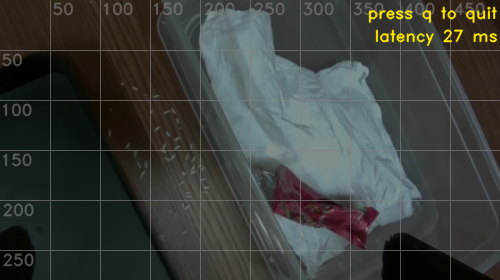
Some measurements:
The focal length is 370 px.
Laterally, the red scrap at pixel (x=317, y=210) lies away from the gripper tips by 100 mm to the right.
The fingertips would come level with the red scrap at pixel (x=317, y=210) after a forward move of 199 mm.
